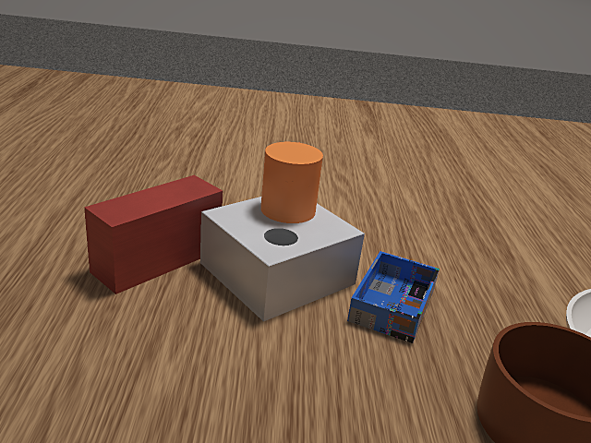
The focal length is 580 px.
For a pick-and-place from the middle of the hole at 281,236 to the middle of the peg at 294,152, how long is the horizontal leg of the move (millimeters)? 46 millimeters
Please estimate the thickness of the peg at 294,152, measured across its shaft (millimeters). 47 millimeters
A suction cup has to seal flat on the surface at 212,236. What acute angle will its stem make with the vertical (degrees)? 90°
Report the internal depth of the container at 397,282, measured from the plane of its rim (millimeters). 20 millimeters
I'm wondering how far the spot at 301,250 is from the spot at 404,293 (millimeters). 107 millimeters
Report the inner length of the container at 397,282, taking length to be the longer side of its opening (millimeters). 74 millimeters
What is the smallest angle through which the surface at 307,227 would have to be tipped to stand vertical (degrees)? 90°
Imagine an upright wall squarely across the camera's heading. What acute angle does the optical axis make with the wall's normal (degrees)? 28°
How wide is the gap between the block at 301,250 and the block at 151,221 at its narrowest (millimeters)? 5 millimeters
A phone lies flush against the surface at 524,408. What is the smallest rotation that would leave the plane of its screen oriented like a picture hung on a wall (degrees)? 0°
